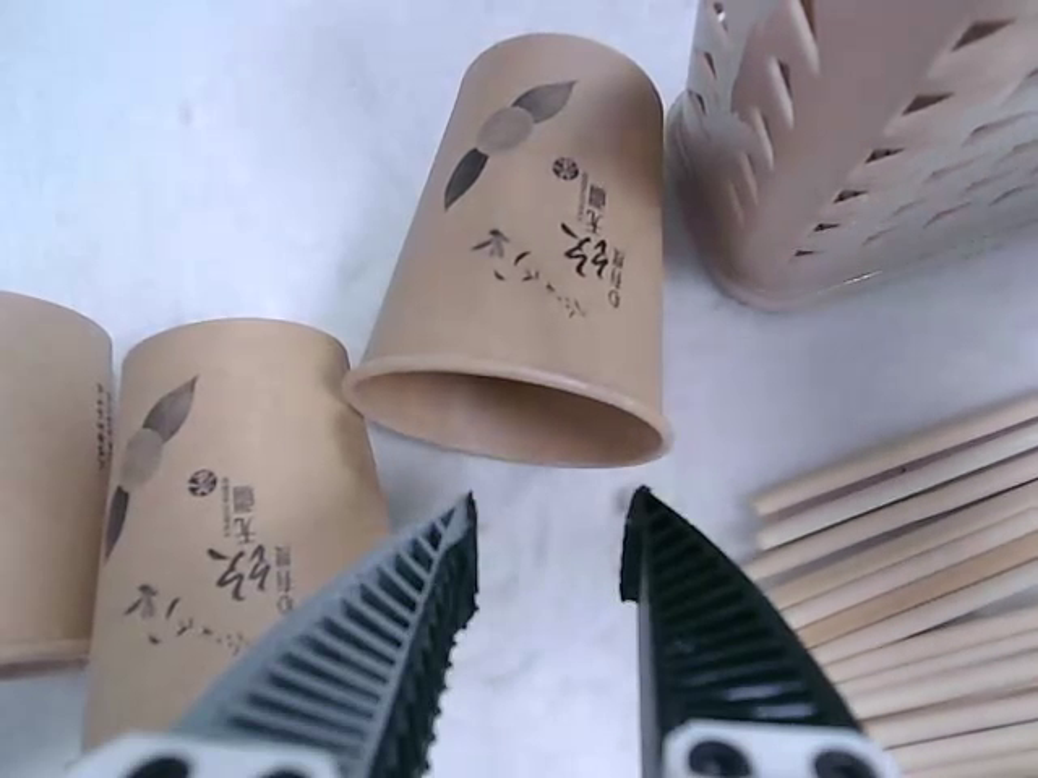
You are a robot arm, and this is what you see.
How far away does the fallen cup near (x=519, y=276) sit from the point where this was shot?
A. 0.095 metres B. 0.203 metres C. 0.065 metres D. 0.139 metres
D. 0.139 metres
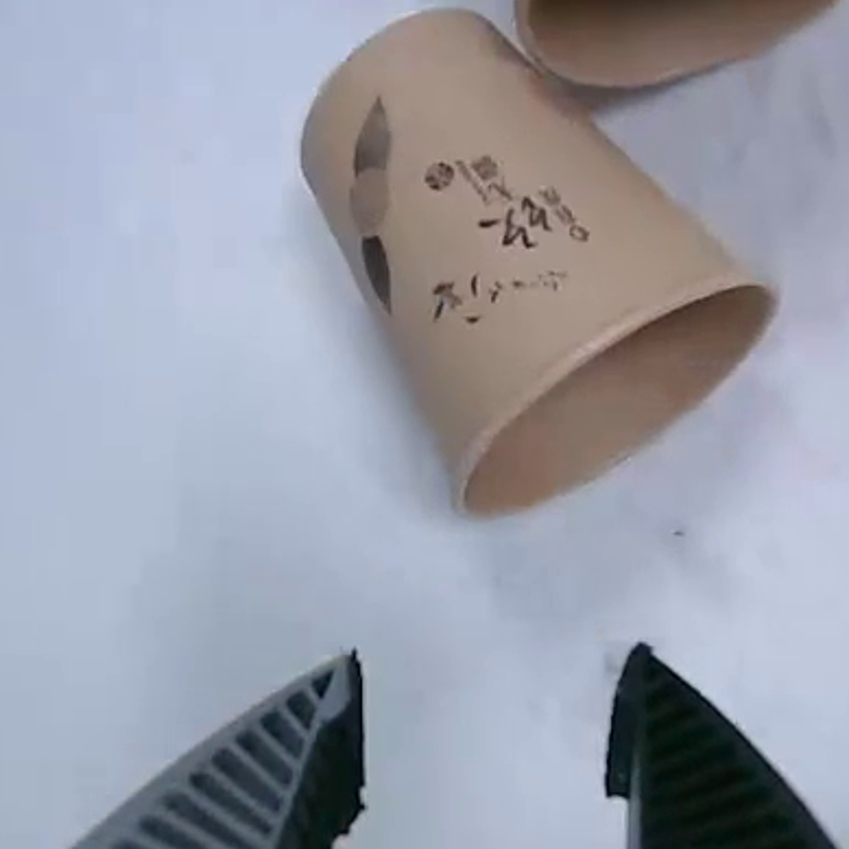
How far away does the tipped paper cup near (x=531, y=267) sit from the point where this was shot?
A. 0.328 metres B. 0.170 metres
B. 0.170 metres
